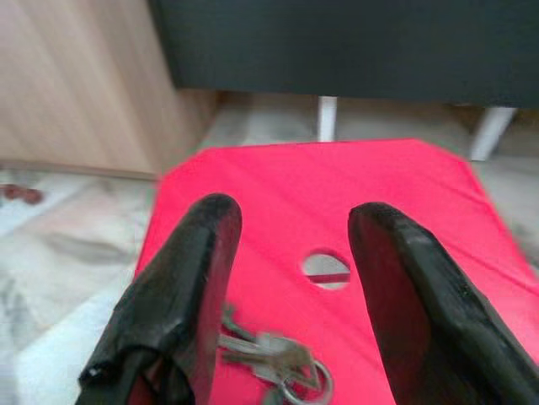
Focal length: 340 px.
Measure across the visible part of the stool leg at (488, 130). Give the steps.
True size ≈ 5.8 cm
Edge pixels: (479, 125), (499, 137)
Size in the image = √((499 − 479)² + (137 − 125)²) = 23 px
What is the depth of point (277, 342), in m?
0.185
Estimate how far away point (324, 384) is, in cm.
17.3
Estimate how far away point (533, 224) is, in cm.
76.0
